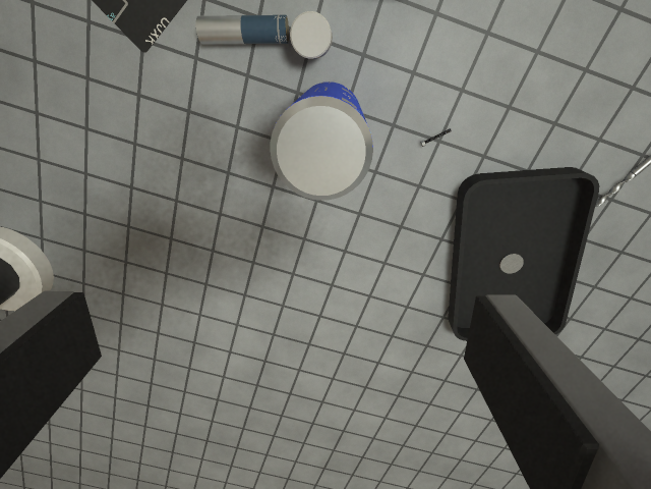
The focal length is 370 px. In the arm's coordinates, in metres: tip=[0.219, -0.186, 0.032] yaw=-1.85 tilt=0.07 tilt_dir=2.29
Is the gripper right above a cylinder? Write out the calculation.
Cylinder: pixel (310, 35)
Going straight down, the gripper lands at: (313, 184)
Error right in the picture ≈ -0.009 m
Error up in the picture ≈ 0.073 m
Picture right, in the arm's axes = (cos(yaw), sin(yaw)) = (cos(-1.85), sin(-1.85)) = (-0.276, -0.961)
Picture up, in the arm's axes = (-sin(yaw), cos(yaw)) = (0.961, -0.276)
Move = error right × picture right + error up × picture up = -0.009 × (-0.276, -0.961) + 0.073 × (0.961, -0.276) = (0.073, -0.011) m
Target = tip + move = (0.219, -0.186) + (0.073, -0.011) = (0.292, -0.197) m
Length of the move = √(0.073² + (-0.011)²) = 0.074 m
Lined up (within 0.02 m)? 0.074 ≥ 0.02, so no
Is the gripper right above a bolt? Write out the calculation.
Bolt: pixel (435, 137)
Going straight down, the gripper lands at: (313, 184)
Error right in the picture ≈ 0.093 m
Error up in the picture ≈ 0.002 m
Picture right, in the arm's axes = (cos(yaw), sin(yaw)) = (cos(-1.85), sin(-1.85)) = (-0.276, -0.961)
Picture up, in the arm's axes = (-sin(yaw), cos(yaw)) = (0.961, -0.276)
Move = error right × picture right + error up × picture up = 0.093 × (-0.276, -0.961) + 0.002 × (0.961, -0.276) = (-0.024, -0.090) m
Target = tip + move = (0.219, -0.186) + (-0.024, -0.090) = (0.195, -0.276) m
Length of the move = √((-0.024)² + (-0.090)²) = 0.093 m
Lined up (within 0.02 m)? 0.093 ≥ 0.02, so no
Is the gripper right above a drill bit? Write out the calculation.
Drill bit: pixel (625, 180)
Going straight down, the gripper lands at: (313, 184)
Error right in the picture ≈ 0.259 m
Error up in the picture ≈ -0.031 m
Picture right, in the arm's axes = (cos(yaw), sin(yaw)) = (cos(-1.85), sin(-1.85)) = (-0.276, -0.961)
Picture up, in the arm's axes = (-sin(yaw), cos(yaw)) = (0.961, -0.276)
Move = error right × picture right + error up × picture up = 0.259 × (-0.276, -0.961) + (-0.031) × (0.961, -0.276) = (-0.101, -0.240) m
Target = tip + move = (0.219, -0.186) + (-0.101, -0.240) = (0.118, -0.426) m
Length of the move = √((-0.101)² + (-0.240)²) = 0.260 m
Lined up (within 0.02 m)? 0.260 ≥ 0.02, so no
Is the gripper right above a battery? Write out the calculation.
Battery: pixel (242, 30)
Going straight down, the gripper lands at: (313, 184)
Error right in the picture ≈ -0.058 m
Error up in the picture ≈ 0.077 m
Picture right, in the arm's axes = (cos(yaw), sin(yaw)) = (cos(-1.85), sin(-1.85)) = (-0.276, -0.961)
Picture up, in the arm's axes = (-sin(yaw), cos(yaw)) = (0.961, -0.276)
Move = error right × picture right + error up × picture up = -0.058 × (-0.276, -0.961) + 0.077 × (0.961, -0.276) = (0.090, 0.034) m
Target = tip + move = (0.219, -0.186) + (0.090, 0.034) = (0.309, -0.152) m
Length of the move = √(0.090² + 0.034²) = 0.096 m
Lined up (within 0.02 m)? 0.096 ≥ 0.02, so no
